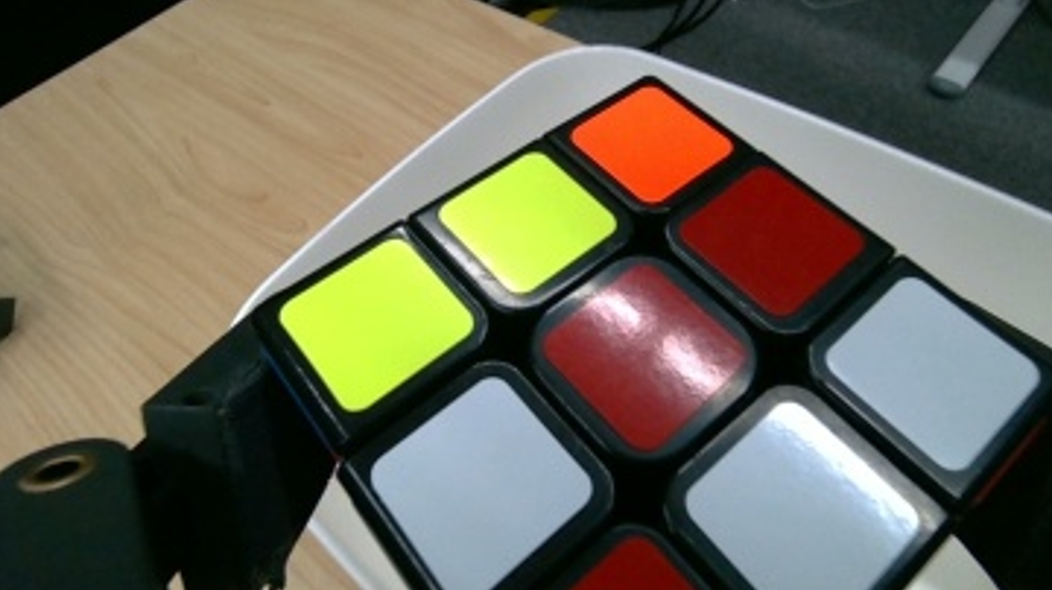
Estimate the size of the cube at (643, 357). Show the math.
True span ≈ 2.0 cm
Edges: (581, 290), (706, 424)
Span in pixels = √((706 − 581)² + (424 − 290)²) = 183 px
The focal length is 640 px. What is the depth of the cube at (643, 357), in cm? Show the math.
Depth = focal length × true span ÷ span in pixels = 640 × 2.0 ÷ 183 = 7.0 cm
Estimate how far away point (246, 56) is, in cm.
49.2
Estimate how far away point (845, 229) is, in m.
0.077
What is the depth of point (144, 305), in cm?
36.7
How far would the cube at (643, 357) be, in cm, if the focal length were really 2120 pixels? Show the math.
Depth = focal length × true span ÷ span in pixels = 2120 × 2.0 ÷ 183 = 23.2 cm
